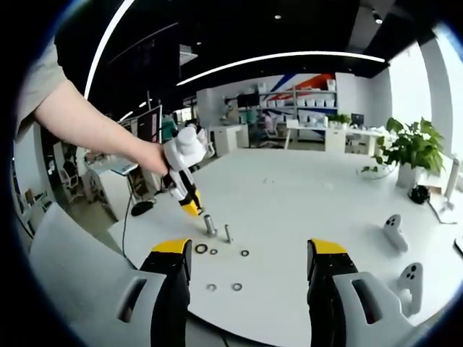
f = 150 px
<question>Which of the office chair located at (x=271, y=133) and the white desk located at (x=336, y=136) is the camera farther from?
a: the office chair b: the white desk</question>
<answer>a</answer>
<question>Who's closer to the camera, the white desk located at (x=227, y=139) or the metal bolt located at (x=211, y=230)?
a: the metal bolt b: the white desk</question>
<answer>a</answer>
